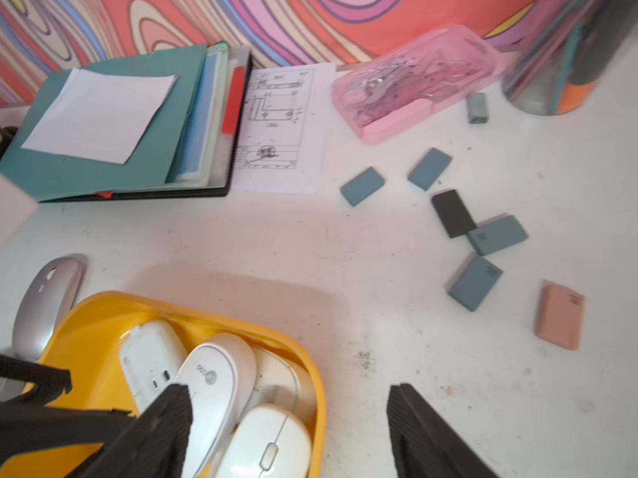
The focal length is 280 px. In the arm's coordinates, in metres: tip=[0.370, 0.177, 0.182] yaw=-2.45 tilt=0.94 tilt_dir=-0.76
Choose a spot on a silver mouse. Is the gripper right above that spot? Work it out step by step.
Silver mouse: pixel (49, 296)
Spot straight below the gripper: (323, 396)
Offset right in the picture ≈ -0.313 m
Offset up in the picture ≈ 0.091 m
Picture right, in the arm's axes = (cos(yaw), sin(yaw)) = (cos(-2.45), sin(-2.45)) = (-0.770, -0.638)
Picture up, in the arm's axes = (-sin(yaw), cos(yaw)) = (0.638, -0.770)
Move = offset right × picture right + offset up × picture up = -0.313 × (-0.770, -0.638) + 0.091 × (0.638, -0.770) = (0.299, 0.130) m
New position = tip + move = (0.370, 0.177) + (0.299, 0.130) = (0.669, 0.307) m
Length of the move = √(0.299² + 0.130²) = 0.326 m
Lined up (within 0.02 m)? 0.326 ≥ 0.02, so no
